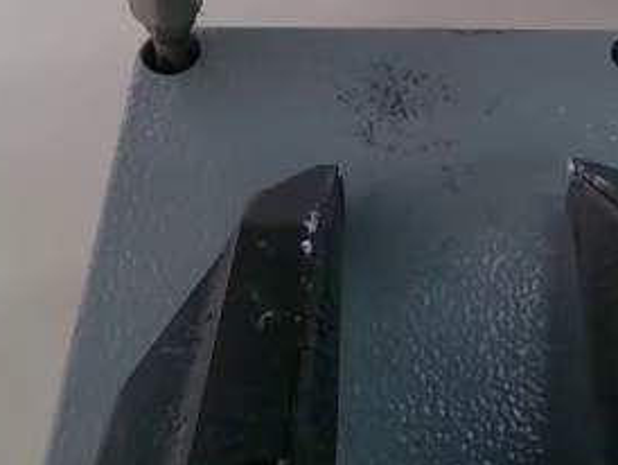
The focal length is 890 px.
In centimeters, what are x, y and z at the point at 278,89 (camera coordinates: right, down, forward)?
(-0.4, -1.8, 11.3)

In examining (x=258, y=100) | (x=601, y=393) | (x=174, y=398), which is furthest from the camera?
(x=258, y=100)

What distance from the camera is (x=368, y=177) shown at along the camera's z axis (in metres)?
0.107

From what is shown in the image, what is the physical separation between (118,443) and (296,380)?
0.013 metres

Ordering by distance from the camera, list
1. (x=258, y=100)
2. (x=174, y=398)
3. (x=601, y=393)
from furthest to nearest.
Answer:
(x=258, y=100) → (x=601, y=393) → (x=174, y=398)

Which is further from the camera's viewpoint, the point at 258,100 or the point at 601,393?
the point at 258,100

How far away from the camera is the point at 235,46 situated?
0.116 metres

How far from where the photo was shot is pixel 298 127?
11.0 cm

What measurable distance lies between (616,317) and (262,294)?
0.034 m

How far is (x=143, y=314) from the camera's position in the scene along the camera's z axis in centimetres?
10.1

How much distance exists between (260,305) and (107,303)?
0.113ft

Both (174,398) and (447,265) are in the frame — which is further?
(447,265)

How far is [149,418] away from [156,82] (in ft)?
0.191

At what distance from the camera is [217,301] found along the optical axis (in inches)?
2.92

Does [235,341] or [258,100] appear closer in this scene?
[235,341]

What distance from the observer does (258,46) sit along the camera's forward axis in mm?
116

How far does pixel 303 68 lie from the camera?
11.4cm

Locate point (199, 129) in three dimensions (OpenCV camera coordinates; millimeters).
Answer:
(-13, -13, 111)

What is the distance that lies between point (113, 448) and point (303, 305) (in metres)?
0.017

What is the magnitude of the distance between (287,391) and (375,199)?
0.044 m

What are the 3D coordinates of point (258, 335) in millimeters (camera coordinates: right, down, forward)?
(-4, 8, 70)

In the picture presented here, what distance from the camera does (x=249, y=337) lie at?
2.73 inches

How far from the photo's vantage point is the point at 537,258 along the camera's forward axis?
0.100 m
